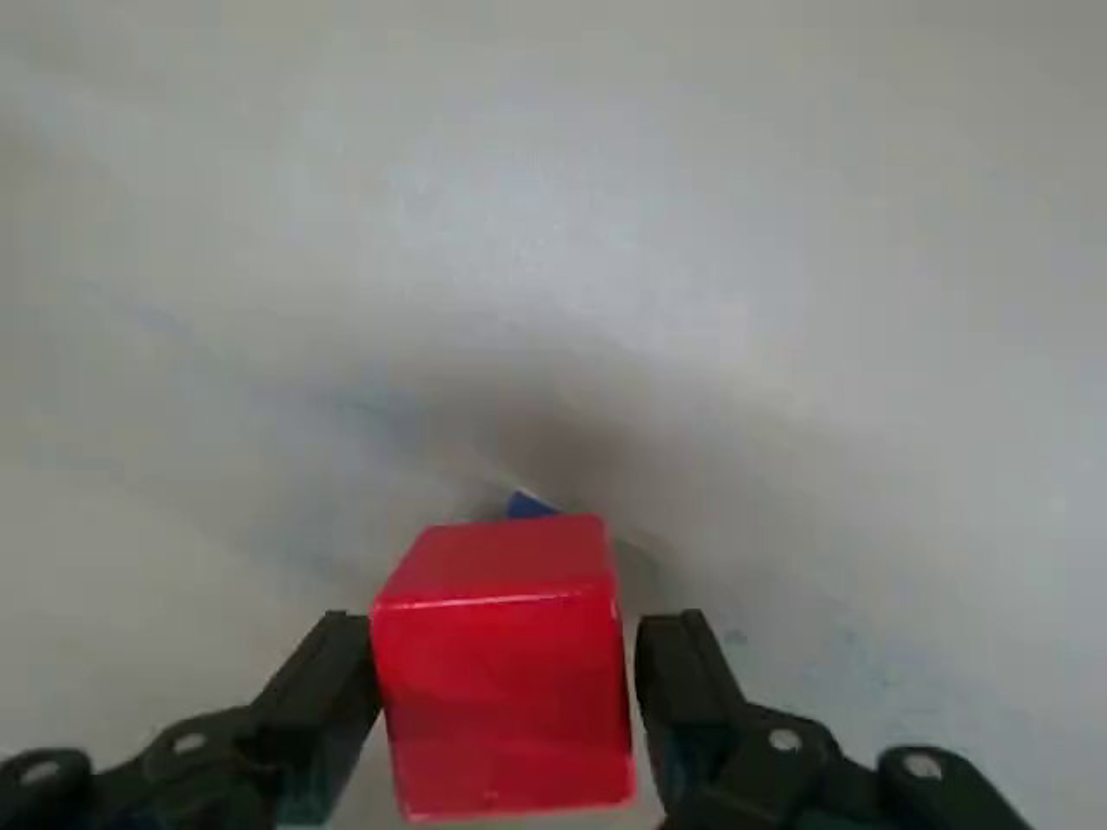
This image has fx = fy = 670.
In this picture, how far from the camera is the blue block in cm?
23.1 cm
